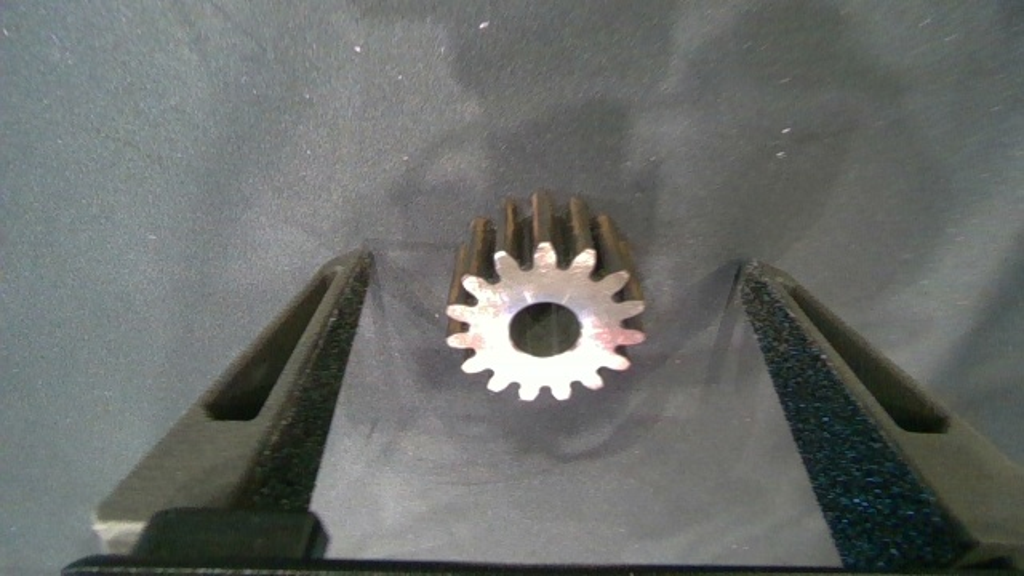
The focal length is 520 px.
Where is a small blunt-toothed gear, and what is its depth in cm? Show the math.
Position in the image: (546, 296)
Edge pixels: (448, 296), (642, 296)
Size in pixels = 642 - 448 = 194 px
Actual size ~ 3.9 cm
Distance from the camera = focal length * actual size / size in pixels = 520 * 3.9 / 194 = 10.5 cm
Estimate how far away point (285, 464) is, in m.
0.079
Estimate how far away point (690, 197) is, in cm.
11.6
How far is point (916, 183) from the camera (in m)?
0.114
